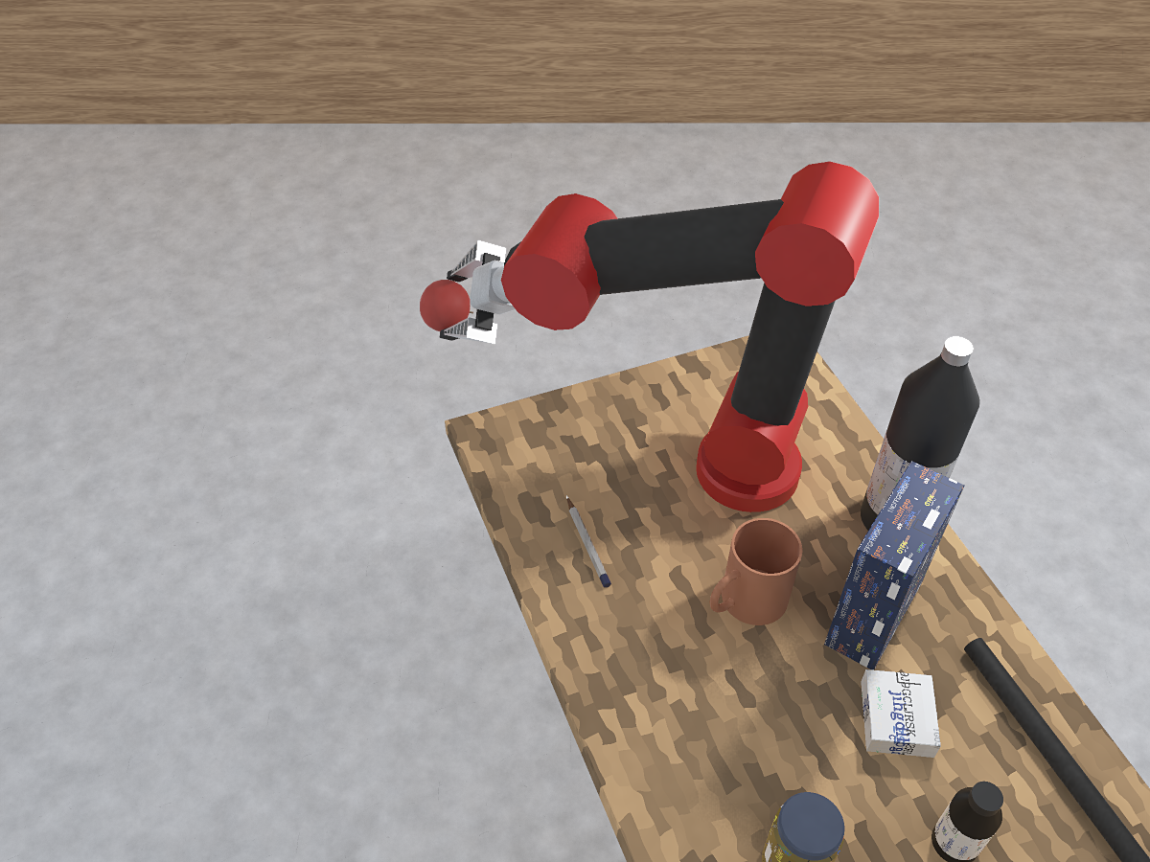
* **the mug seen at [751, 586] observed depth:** 128 cm
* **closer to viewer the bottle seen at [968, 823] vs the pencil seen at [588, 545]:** the bottle
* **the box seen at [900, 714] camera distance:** 123 cm
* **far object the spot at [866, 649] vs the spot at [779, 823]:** the spot at [866, 649]
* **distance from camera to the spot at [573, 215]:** 121 cm
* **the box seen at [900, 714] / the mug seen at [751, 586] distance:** 21 cm
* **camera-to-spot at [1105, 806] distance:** 116 cm
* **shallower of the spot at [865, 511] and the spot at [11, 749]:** the spot at [865, 511]
